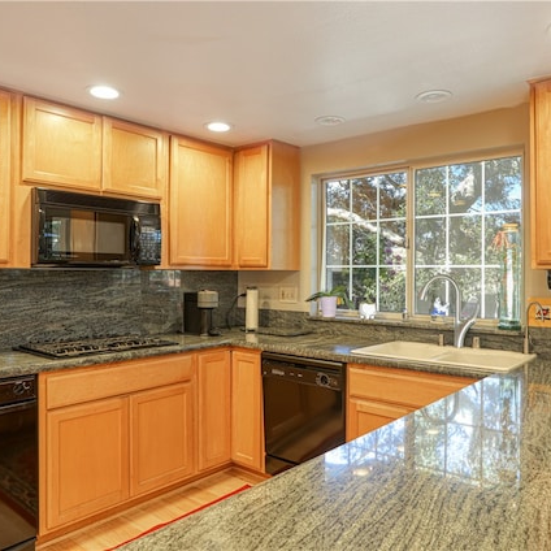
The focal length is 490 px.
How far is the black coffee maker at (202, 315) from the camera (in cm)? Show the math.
Opposite edges: (201, 290), (201, 335)
True span: about 31.3 cm
Apparent span = 335 - 290 = 45 px
Distance from the camera = focal length * true span / apparent span = 490 * 31.3 / 45 = 340.8 cm
